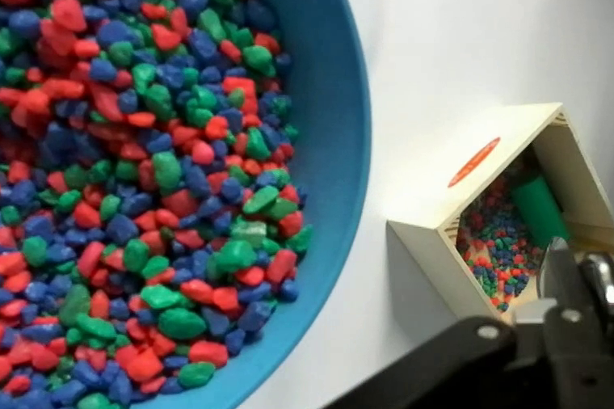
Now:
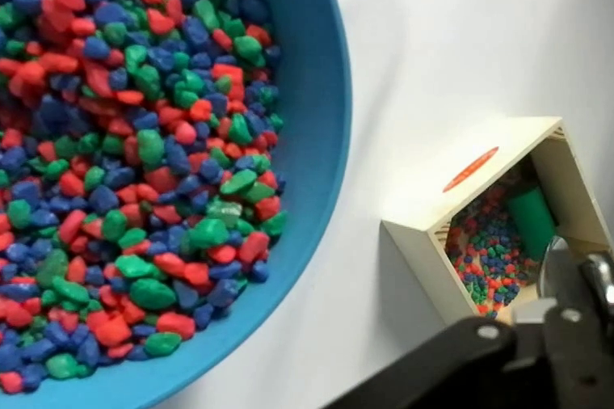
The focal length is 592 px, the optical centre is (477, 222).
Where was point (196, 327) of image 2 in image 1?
[229, 354]
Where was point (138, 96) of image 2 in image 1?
[150, 118]
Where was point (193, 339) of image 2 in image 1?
[227, 367]
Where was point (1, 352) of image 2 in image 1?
[30, 397]
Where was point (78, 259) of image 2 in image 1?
[100, 293]
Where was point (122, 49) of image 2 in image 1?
[129, 69]
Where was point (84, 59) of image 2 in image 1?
[90, 82]
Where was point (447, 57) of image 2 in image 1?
[441, 49]
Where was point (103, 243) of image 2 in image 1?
[125, 275]
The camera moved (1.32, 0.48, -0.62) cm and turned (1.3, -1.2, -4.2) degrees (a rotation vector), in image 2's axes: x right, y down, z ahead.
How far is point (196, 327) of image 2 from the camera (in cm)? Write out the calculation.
Same point in image 1: (229, 354)
Lens distortion: small
With the camera's turn undone = (229, 354) rotated by (-1.3, 1.2, 4.2) degrees = (233, 349)
Shift in x = 233 - 196 = 37 px
Pixels from centre = 233 - 477 = -244 px
Depth = (focal length * move right - pixels from centre * move ahead) / shift = (592 * 1.32 - (-244) * (-0.62)) / 37 = (781.44 - 151.28) / 37 = 630.16 / 37 = 17.0 cm
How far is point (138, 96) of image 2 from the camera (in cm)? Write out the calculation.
Same point in image 1: (150, 118)
Lens distortion: small
With the camera's turn undone = (150, 118) rotated by (-1.3, 1.2, 4.2) degrees = (175, 110)
Shift in x = 175 - 138 = 37 px
Pixels from centre = 175 - 477 = -302 px
Depth = (focal length * move right - pixels from centre * move ahead) / shift = (592 * 1.32 - (-302) * (-0.62)) / 37 = (781.44 - 187.24) / 37 = 594.2 / 37 = 16.1 cm
